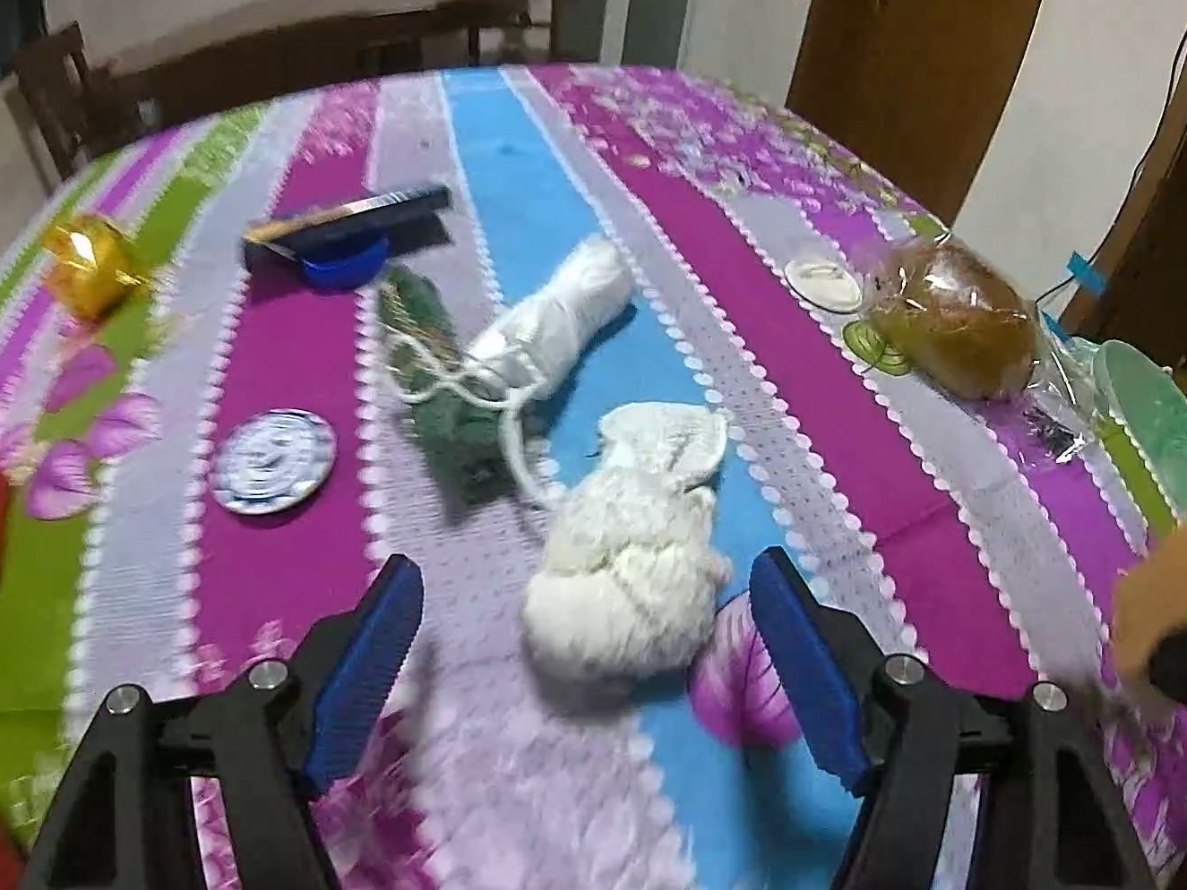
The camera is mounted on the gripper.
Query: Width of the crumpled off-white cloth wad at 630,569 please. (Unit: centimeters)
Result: 4.5 centimeters wide.
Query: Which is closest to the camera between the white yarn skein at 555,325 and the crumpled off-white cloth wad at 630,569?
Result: It looks like the crumpled off-white cloth wad is nearer.
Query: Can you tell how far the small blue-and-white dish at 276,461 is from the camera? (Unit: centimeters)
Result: I'd estimate 15.6 centimeters.
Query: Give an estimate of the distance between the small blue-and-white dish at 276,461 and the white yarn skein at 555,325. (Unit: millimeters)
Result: I'd say 103 millimeters.
